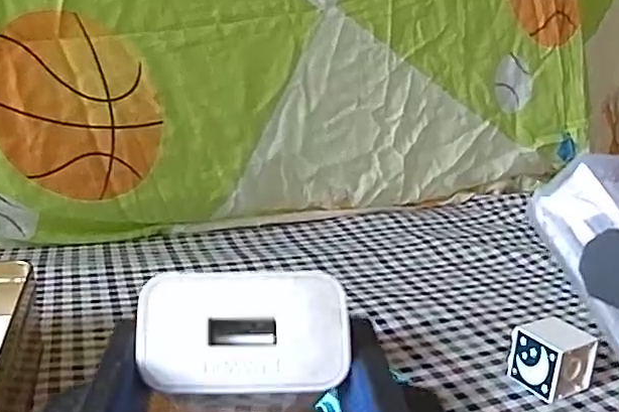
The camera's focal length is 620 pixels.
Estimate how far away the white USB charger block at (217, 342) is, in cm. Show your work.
Real size ≈ 3.8 cm
Edges: (136, 342), (349, 342)
Size in pixels = 349 - 136 = 213 px
Depth = focal length × real size / size in pixels = 620 × 3.8 / 213 = 11.1 cm
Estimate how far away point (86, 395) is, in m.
0.093
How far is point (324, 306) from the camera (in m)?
0.109
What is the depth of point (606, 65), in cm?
74.7
